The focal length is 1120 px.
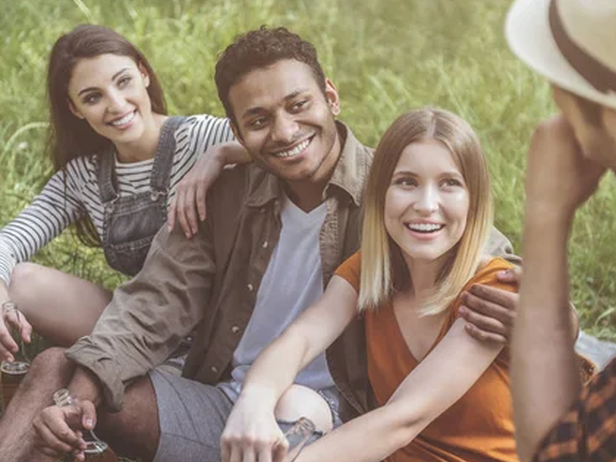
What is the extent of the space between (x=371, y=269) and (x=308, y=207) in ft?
1.53

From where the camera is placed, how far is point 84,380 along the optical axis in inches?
110

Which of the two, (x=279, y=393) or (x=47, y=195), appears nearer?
(x=279, y=393)

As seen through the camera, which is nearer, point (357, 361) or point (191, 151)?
point (357, 361)

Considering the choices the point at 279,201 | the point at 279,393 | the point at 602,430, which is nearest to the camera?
the point at 602,430

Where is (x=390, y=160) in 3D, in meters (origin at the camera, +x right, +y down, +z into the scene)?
(0.20, -0.17, 2.72)

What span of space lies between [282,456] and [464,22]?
14.8 feet

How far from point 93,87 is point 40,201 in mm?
421

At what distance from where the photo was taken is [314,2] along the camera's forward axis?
21.4ft

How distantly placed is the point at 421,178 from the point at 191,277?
80cm

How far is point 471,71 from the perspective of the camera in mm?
5664

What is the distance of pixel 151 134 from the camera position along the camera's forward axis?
358 centimetres

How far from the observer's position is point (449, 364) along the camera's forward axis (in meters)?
2.50

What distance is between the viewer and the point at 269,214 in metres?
3.11

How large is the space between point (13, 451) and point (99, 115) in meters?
1.14

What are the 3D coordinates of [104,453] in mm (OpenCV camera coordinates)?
(-508, 558, 2789)

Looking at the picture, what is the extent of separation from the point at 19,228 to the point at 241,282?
826 millimetres

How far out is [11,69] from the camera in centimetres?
539

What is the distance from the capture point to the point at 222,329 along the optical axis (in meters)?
3.14

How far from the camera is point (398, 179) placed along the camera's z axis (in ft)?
8.89

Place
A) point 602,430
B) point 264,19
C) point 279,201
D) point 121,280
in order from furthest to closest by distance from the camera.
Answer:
point 264,19
point 121,280
point 279,201
point 602,430

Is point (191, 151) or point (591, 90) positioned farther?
point (191, 151)

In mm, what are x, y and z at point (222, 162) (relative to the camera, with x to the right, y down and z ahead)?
(-250, -201, 3264)
